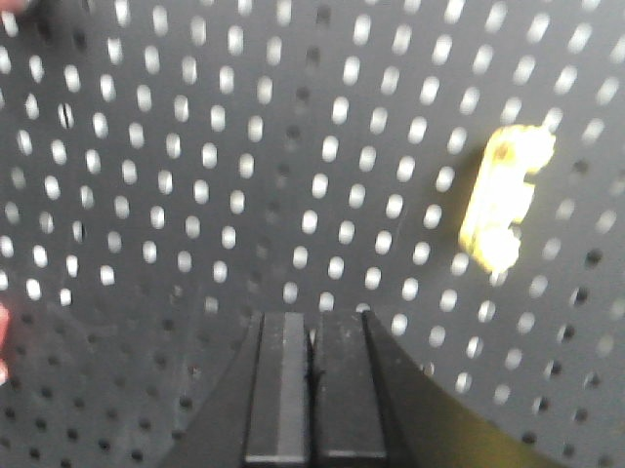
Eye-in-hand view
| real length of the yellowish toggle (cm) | 6 |
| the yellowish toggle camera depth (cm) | 19 |
